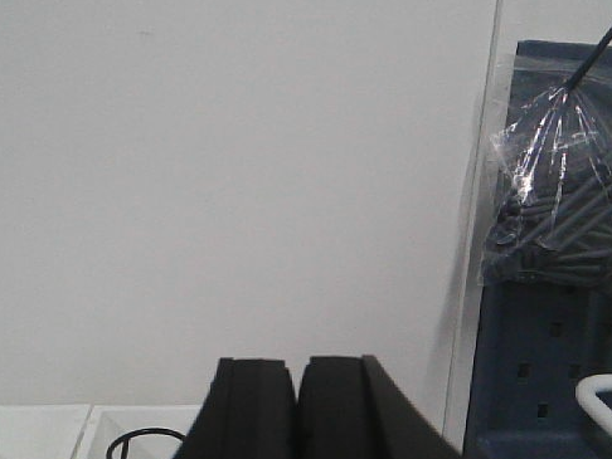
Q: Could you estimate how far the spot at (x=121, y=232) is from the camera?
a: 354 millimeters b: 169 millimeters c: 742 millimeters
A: c
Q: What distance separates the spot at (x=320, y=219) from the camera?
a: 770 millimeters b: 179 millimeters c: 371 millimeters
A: a
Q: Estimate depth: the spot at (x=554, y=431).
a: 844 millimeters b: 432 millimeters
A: a
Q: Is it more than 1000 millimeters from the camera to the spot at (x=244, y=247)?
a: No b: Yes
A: a
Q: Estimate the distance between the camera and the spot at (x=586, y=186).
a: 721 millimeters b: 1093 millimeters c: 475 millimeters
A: a
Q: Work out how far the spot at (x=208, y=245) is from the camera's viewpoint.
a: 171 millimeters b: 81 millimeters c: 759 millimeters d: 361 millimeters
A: c
